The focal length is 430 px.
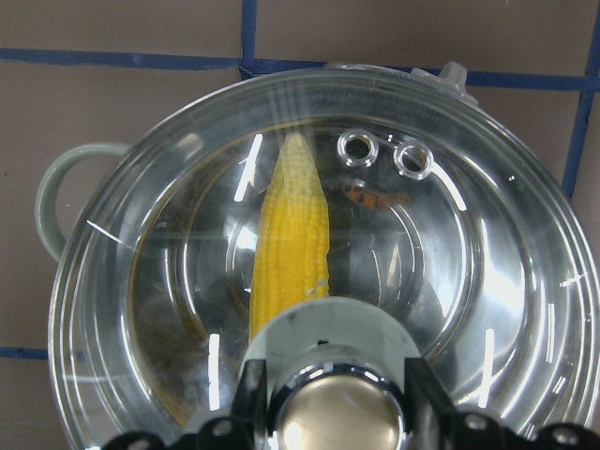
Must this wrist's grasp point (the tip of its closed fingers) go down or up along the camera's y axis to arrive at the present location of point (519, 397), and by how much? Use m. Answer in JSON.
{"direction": "down", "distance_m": 0.029}

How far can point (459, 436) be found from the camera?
10.4 centimetres

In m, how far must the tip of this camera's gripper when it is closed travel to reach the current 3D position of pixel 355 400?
0.027

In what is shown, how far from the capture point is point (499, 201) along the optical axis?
20.4cm

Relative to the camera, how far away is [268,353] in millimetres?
153

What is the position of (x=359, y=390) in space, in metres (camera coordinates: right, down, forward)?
(0.017, 0.052, 0.133)

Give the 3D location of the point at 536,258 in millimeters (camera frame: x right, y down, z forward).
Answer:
(109, 17, 204)

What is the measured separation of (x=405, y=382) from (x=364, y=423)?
25mm

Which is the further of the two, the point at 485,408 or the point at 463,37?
the point at 463,37

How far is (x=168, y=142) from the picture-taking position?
0.627ft

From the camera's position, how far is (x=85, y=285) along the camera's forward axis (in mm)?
192

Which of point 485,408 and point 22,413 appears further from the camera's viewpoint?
point 22,413

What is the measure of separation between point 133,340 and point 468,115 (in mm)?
188

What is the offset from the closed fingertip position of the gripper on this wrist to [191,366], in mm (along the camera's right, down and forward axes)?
(-72, 17, 72)

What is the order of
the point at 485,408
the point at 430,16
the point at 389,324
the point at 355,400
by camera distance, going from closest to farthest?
1. the point at 355,400
2. the point at 389,324
3. the point at 485,408
4. the point at 430,16

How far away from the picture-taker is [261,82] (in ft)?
0.614

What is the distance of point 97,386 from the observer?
0.648 feet

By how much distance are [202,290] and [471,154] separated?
0.156 metres

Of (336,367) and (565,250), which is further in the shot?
(565,250)

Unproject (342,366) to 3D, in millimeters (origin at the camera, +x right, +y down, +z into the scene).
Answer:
(12, 45, 136)

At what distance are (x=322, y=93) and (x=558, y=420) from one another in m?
0.189

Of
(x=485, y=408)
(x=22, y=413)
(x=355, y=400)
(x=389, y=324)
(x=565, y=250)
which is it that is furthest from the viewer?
(x=22, y=413)

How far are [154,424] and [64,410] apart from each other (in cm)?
4.3

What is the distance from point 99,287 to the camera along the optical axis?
198mm

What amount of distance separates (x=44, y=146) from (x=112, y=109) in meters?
0.062

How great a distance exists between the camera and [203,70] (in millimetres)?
308

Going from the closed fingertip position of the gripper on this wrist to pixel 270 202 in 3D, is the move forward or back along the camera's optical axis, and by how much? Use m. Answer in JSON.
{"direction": "forward", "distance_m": 0.072}
